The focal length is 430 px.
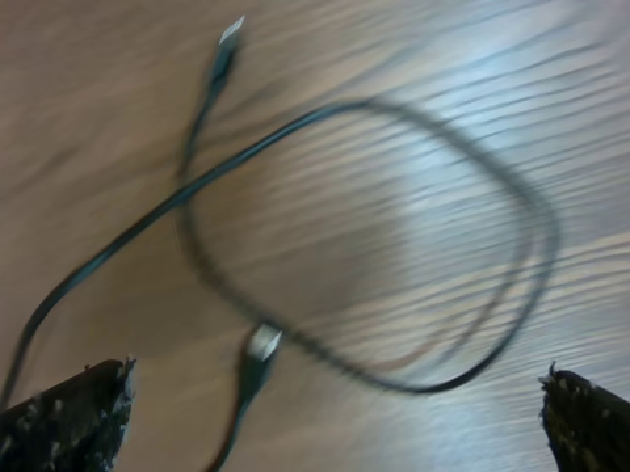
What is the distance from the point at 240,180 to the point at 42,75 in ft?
0.37

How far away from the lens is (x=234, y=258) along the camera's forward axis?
0.770ft

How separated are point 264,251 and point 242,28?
0.11m

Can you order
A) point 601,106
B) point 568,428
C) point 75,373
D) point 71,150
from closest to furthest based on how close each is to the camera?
point 568,428
point 601,106
point 71,150
point 75,373

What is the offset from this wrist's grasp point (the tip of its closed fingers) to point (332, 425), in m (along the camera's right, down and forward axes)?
(0.005, 0.078, 0.157)

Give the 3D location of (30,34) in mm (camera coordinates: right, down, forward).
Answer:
(-141, -100, 220)

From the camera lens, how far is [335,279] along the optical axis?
0.23 m

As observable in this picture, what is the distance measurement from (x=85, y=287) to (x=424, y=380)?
0.649 ft

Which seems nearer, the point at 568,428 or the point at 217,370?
the point at 568,428

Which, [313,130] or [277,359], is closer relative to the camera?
[313,130]

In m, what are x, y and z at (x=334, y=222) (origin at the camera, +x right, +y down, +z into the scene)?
(0.010, -0.007, 0.227)

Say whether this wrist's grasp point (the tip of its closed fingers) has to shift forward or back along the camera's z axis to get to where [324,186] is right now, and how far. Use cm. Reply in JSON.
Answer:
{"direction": "forward", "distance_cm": 12.9}

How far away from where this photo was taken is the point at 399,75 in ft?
0.69

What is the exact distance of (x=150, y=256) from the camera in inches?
9.36

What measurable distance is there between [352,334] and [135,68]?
0.18 m

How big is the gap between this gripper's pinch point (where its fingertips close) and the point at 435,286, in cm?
14.8

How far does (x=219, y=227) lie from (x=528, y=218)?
164mm

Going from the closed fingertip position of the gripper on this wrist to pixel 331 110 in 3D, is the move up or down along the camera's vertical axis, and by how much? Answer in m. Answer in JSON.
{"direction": "up", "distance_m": 0.097}

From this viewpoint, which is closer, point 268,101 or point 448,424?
point 268,101

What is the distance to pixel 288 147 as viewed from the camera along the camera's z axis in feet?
0.73

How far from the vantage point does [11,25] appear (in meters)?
0.22

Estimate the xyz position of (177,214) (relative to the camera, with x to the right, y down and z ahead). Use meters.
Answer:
(-0.073, -0.012, 0.232)

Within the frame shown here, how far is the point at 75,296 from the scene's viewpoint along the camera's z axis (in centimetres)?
24.6

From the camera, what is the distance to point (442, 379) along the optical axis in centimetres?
24.1

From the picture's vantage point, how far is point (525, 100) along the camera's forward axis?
0.679 feet

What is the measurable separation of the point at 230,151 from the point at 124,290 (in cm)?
9.9

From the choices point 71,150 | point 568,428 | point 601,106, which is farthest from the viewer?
point 71,150
